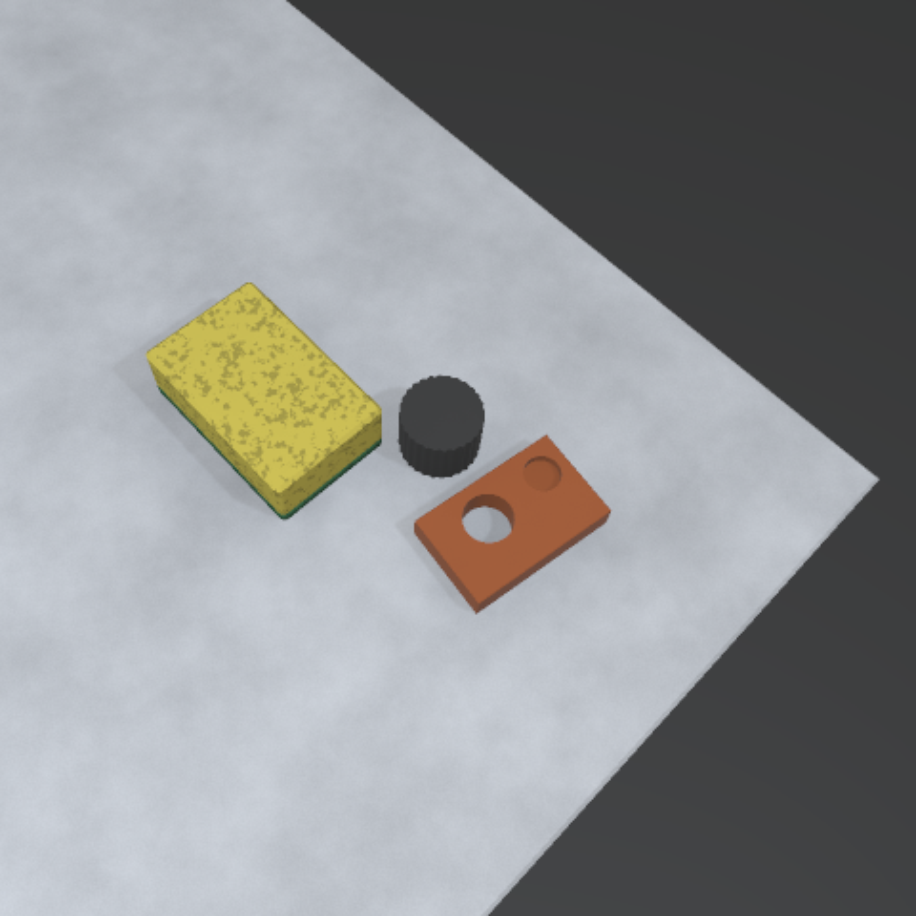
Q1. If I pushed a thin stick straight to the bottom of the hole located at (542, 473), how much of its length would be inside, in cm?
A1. 0.5

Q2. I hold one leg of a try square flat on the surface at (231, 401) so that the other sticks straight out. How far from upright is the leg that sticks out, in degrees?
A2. 0

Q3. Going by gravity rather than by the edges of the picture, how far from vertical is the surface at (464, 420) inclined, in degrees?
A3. 90

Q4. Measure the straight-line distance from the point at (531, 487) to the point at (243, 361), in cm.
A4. 15.2

